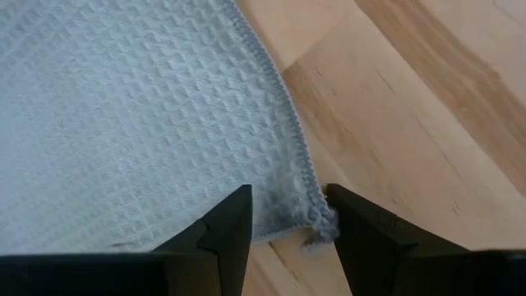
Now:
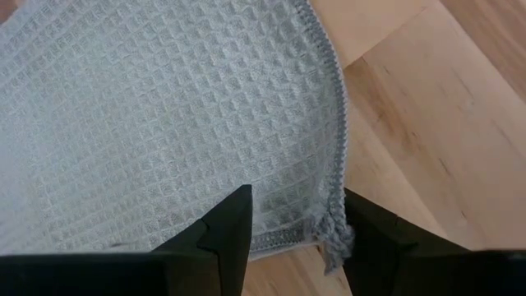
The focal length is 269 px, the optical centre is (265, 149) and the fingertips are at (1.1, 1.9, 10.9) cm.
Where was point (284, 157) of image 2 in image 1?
[234, 159]
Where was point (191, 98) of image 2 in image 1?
[142, 108]
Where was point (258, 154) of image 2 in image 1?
[209, 158]
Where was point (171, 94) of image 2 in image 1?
[124, 105]
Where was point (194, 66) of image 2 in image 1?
[143, 77]
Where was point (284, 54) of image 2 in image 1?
[226, 63]
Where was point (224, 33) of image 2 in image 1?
[169, 45]
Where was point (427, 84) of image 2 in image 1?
[355, 83]
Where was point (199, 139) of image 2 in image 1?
[153, 147]
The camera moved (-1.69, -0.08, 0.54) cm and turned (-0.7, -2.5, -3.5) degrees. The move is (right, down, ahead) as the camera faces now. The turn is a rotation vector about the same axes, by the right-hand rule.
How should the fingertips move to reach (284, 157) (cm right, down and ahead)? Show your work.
Same point in image 1: (234, 159)
Lens distortion: small
Without the rotation = (234, 159) rotated by (0.7, 2.5, 3.5) degrees = (245, 154)
Parallax in x = 245 - 284 = -39 px
Pixels from centre = 245 - 265 = -20 px
Depth = (focal length · move right - pixels from centre · move ahead) / parallax = (269 · (-1.69) - (-20) · 0.54) / (-39) = (-454.61 - (-10.8)) / (-39) = -443.81 / (-39) = 11.4 cm
Right of the camera = (x - centre x) · depth / focal length = (284 - 265) · 11.4 / 269 = 0.8 cm
Down from the camera = (y - centre y) · depth / focal length = (157 - 149) · 11.4 / 269 = 0.3 cm
Offset = (right, down, depth) - fingertips = (0.8, 0.3, 11.4) - (1.1, 1.9, 10.9) = (-0.3, -1.6, 0.5) cm
Would closing now pinch that exact spot? maybe
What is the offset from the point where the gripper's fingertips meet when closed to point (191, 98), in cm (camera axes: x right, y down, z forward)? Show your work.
Same point in image 1: (142, 108)
Lens distortion: small
Without the rotation = (142, 108) rotated by (0.7, 2.5, 3.5) degrees = (158, 98)
Parallax in x = 158 - 191 = -33 px
Pixels from centre = 158 - 265 = -107 px
Depth = (focal length · move right - pixels from centre · move ahead) / parallax = (269 · (-1.69) - (-107) · 0.54) / (-33) = (-454.61 - (-57.78)) / (-33) = -396.83 / (-33) = 12.0 cm
Right of the camera = (x - centre x) · depth / focal length = (191 - 265) · 12.0 / 269 = -3.3 cm
Down from the camera = (y - centre y) · depth / focal length = (98 - 149) · 12.0 / 269 = -2.3 cm
Offset = (right, down, depth) - fingertips = (-3.3, -2.3, 12.0) - (1.1, 1.9, 10.9) = (-4.4, -4.2, 1.1) cm
Would closing now pinch that exact spot? no
